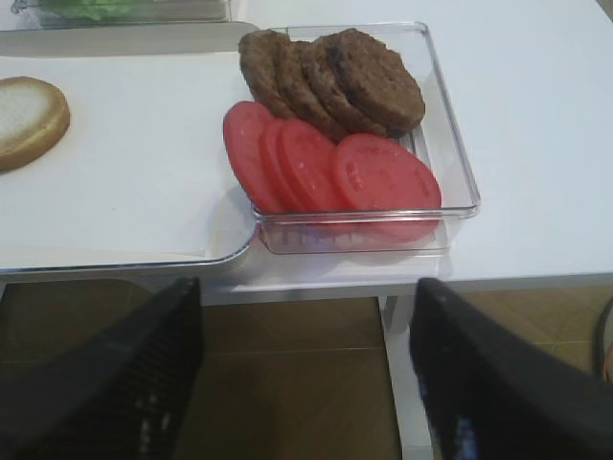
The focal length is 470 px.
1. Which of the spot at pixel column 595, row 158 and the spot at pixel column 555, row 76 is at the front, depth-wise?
The spot at pixel column 595, row 158
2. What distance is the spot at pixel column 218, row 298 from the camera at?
Approximately 30.2 centimeters
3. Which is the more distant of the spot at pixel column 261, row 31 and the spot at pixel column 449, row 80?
The spot at pixel column 449, row 80
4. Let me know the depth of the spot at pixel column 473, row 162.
Approximately 35.6 centimeters
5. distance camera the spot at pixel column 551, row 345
Approximately 110.7 centimeters
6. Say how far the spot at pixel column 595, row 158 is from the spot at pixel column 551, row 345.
Approximately 90.0 centimeters
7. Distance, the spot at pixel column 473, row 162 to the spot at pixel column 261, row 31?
Approximately 18.6 centimeters
